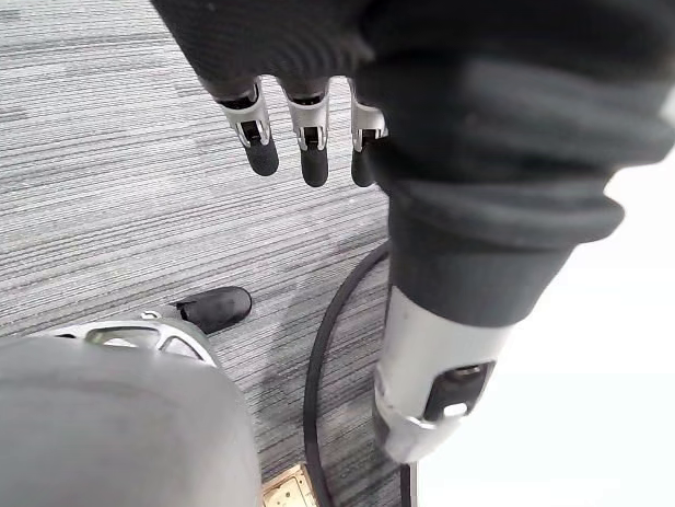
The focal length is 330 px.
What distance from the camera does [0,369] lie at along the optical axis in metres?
0.135

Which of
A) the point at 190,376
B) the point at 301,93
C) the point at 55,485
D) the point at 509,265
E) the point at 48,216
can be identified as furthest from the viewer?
the point at 48,216

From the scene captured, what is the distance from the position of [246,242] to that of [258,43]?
0.523 m

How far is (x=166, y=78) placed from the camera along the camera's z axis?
0.616 m

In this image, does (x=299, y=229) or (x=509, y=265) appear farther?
(x=299, y=229)

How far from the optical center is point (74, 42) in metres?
0.588

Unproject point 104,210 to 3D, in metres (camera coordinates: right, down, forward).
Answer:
(-0.363, -0.066, 0.535)

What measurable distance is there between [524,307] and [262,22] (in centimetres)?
7.7

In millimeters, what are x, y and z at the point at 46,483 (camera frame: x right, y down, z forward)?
(-81, 64, 92)

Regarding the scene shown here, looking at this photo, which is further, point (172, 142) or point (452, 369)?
point (172, 142)

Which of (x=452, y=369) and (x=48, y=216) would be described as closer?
(x=452, y=369)

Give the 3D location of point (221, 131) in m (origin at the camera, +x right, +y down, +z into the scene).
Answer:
(-0.210, -0.220, 0.618)

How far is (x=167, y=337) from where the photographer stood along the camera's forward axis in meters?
0.234

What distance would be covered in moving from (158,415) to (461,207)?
0.445ft

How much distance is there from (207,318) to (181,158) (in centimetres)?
28.2

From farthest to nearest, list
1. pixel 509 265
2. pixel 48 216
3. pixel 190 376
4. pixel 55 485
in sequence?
pixel 48 216
pixel 190 376
pixel 55 485
pixel 509 265

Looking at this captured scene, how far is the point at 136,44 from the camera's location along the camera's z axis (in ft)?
2.022

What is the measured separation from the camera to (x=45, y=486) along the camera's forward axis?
0.300 ft

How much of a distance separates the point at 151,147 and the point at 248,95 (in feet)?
1.777

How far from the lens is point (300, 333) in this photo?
56.4 cm

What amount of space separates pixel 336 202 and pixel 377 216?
0.087m

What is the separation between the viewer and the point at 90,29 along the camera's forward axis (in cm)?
60.0

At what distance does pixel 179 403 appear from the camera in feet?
0.463
